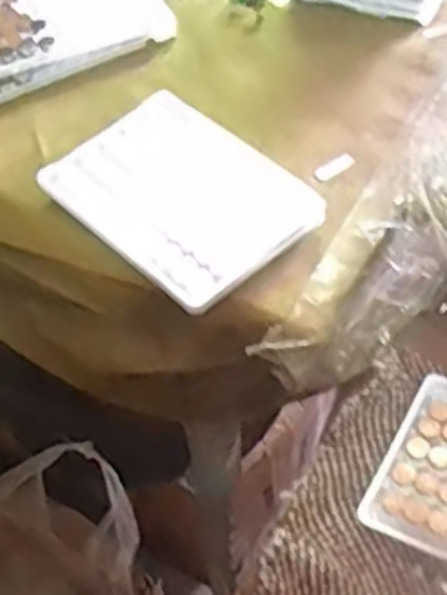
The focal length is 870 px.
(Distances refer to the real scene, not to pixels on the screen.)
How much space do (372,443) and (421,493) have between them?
0.118 ft

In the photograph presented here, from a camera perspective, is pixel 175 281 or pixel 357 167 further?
pixel 357 167

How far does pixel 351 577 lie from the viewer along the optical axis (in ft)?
1.25

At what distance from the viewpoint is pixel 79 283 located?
0.49 meters

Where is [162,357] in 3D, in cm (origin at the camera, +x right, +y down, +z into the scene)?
(-3.7, 3.7, 52.7)

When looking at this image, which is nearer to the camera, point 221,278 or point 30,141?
point 221,278

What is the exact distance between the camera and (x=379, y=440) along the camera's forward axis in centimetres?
42.8

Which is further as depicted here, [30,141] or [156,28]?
[156,28]

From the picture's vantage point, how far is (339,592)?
37.6 cm

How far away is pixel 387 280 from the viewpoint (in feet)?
1.66

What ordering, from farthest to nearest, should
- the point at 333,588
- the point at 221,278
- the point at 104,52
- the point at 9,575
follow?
1. the point at 9,575
2. the point at 104,52
3. the point at 221,278
4. the point at 333,588

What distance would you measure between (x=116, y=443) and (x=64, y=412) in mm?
83

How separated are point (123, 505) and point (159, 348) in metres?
0.38

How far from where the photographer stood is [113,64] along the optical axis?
0.58m

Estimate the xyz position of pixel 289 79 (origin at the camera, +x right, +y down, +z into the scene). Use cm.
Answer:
(4.2, -13.6, 56.9)

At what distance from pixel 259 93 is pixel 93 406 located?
0.54 metres

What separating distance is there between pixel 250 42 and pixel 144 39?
0.231 ft

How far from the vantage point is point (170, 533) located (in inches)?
37.37

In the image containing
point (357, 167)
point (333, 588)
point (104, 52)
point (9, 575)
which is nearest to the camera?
point (333, 588)

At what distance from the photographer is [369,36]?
602 millimetres

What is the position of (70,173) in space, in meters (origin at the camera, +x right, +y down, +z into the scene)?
(-0.086, -0.068, 0.498)

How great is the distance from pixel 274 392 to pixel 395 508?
0.16m

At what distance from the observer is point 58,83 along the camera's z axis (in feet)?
1.87
